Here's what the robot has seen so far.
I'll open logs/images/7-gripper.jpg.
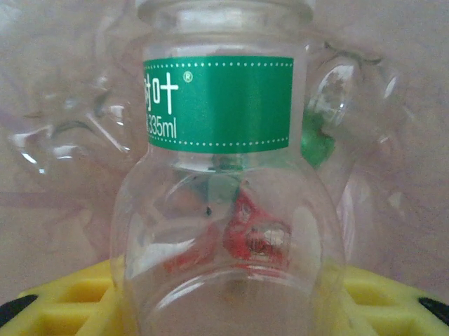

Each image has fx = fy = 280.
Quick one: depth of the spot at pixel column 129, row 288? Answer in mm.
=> 68 mm.
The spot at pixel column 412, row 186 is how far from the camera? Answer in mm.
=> 211 mm.
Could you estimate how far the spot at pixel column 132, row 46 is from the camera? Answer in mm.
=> 127 mm.
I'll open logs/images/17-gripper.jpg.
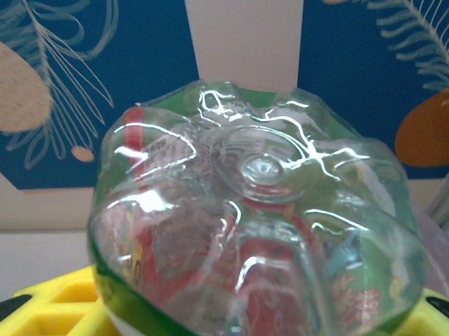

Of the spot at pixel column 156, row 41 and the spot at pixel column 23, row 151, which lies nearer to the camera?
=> The spot at pixel column 156, row 41.
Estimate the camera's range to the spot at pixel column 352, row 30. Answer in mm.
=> 297 mm.
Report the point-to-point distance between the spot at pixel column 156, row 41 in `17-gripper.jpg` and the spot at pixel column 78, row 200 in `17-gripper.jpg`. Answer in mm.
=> 391 mm.
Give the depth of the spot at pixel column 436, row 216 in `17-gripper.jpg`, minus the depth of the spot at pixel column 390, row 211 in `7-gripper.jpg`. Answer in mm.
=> 242 mm.
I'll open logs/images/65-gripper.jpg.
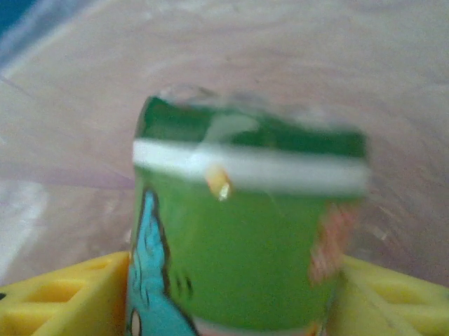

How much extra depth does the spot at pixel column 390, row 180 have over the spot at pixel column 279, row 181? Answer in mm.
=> 94 mm.
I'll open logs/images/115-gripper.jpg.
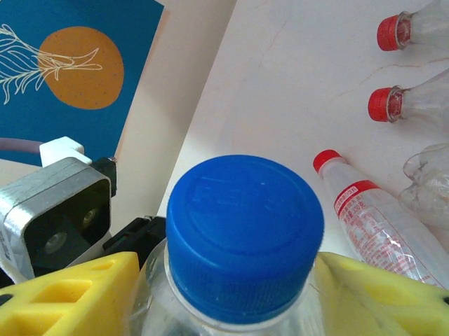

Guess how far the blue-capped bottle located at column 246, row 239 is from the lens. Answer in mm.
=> 62 mm.
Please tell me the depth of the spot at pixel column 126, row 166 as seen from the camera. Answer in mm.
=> 663 mm.
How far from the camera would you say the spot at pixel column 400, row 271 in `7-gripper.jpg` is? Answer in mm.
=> 255 mm.
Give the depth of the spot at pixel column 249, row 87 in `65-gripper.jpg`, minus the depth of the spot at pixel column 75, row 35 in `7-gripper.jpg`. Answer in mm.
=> 33 mm.
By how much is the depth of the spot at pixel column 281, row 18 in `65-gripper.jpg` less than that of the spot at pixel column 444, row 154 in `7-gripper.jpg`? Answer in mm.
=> 65 mm.
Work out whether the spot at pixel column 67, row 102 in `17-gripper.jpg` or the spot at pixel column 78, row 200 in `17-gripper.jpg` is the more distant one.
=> The spot at pixel column 78, row 200 in `17-gripper.jpg`.
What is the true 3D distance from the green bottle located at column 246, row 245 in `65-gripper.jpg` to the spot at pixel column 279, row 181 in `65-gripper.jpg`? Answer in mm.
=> 16 mm.
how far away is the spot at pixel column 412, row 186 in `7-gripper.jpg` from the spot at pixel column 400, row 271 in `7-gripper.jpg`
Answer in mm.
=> 96 mm.
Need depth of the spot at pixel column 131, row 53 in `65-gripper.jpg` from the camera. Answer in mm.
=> 122 mm.
